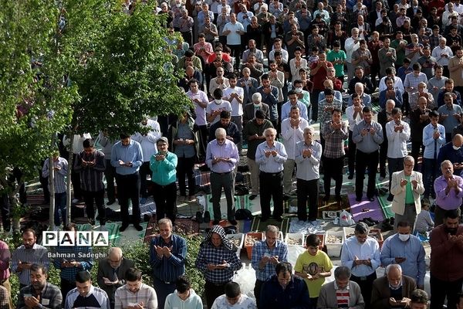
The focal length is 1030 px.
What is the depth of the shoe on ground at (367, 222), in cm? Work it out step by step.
Opposite edges: (363, 218), (375, 225)
True size ≈ 22.3 cm
Size in pixels = √((375 − 363)² + (225 − 218)²) = 14 px
Distance = focal length × true size / size in pixels = 1030 × 22.3 / 14 = 1640.6 cm
